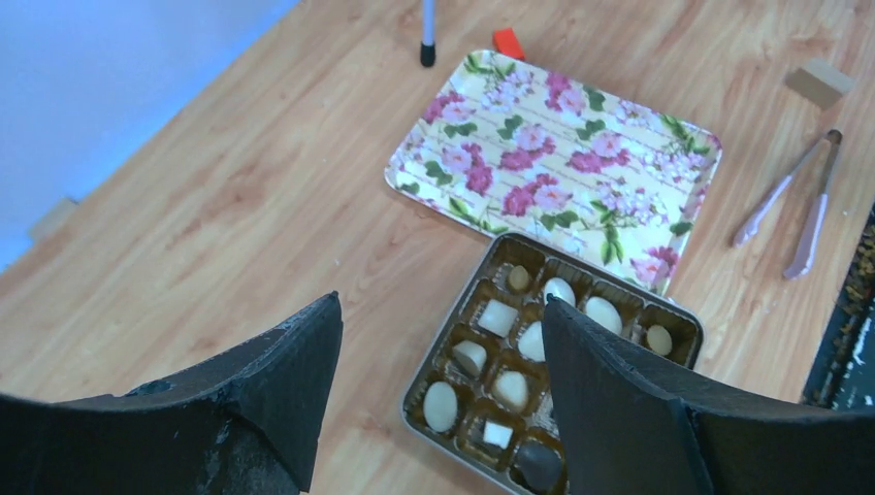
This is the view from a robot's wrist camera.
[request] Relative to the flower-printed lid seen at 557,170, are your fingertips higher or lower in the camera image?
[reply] lower
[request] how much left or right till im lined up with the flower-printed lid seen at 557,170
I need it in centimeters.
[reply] 11.7 centimeters to the right
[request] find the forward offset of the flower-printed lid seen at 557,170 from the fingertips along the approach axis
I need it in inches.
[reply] 10.9 inches
